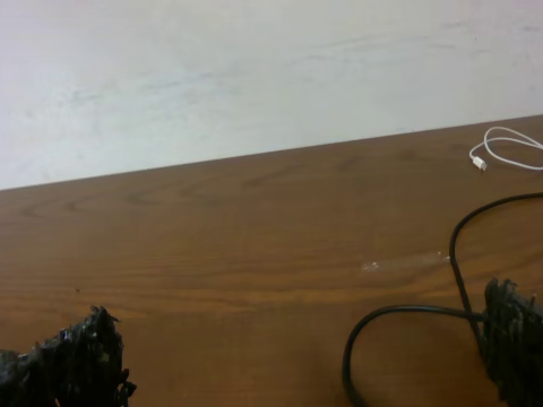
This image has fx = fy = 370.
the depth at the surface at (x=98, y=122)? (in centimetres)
64.3 centimetres
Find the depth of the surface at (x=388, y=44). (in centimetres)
52.0 centimetres
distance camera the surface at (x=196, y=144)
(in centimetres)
64.1 centimetres
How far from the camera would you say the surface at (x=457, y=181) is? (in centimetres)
43.6 centimetres
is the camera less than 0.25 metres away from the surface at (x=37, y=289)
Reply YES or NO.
NO
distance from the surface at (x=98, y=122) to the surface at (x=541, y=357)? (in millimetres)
693 millimetres
